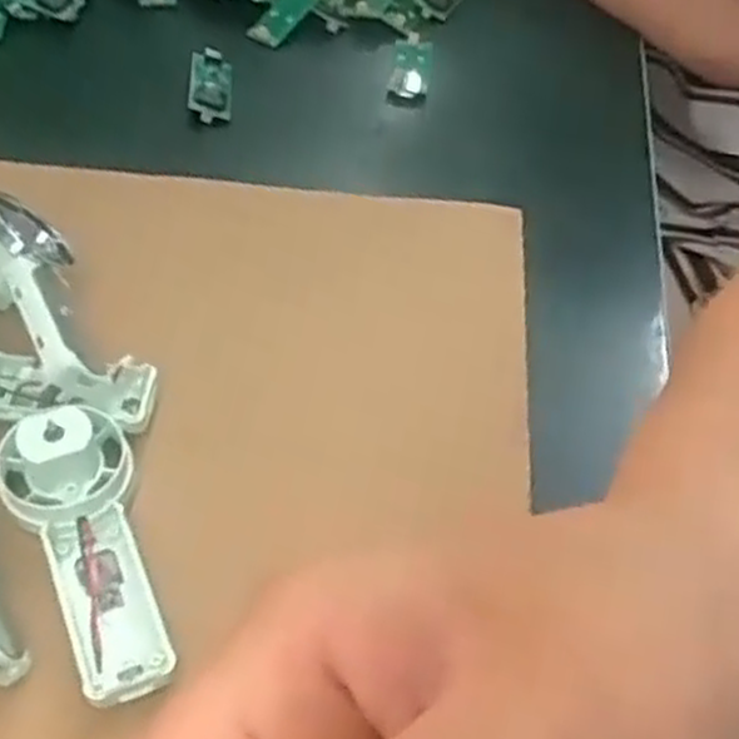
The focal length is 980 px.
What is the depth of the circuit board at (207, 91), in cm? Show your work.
Opposite edges: (211, 48), (208, 125)
True span ≈ 3.7 cm
Apparent span = √((211 − 208)² + (125 − 48)²) = 77 px
Distance = focal length × true span ÷ apparent span = 980 × 3.7 ÷ 77 = 47.1 cm
